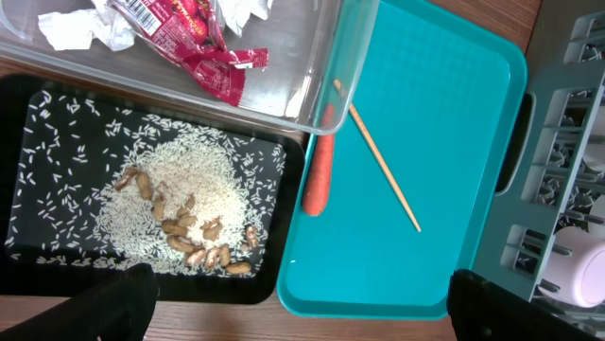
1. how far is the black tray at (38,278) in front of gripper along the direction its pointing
0.147 metres.
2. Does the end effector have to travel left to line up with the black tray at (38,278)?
Yes.
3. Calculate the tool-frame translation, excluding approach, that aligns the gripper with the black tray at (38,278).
0.255 metres to the left, 0.149 metres down.
